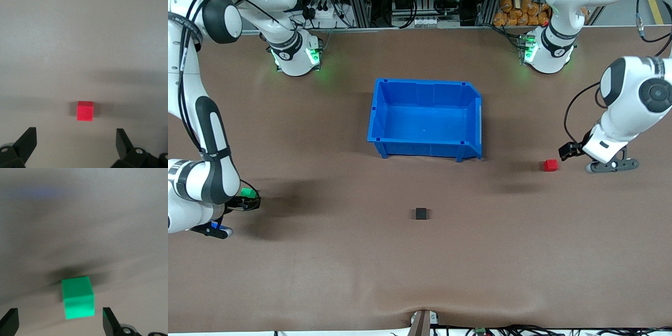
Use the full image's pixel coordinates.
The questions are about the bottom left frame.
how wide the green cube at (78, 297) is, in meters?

Best guess: 0.035 meters.

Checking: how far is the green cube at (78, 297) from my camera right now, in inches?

It's 6.3 inches away.

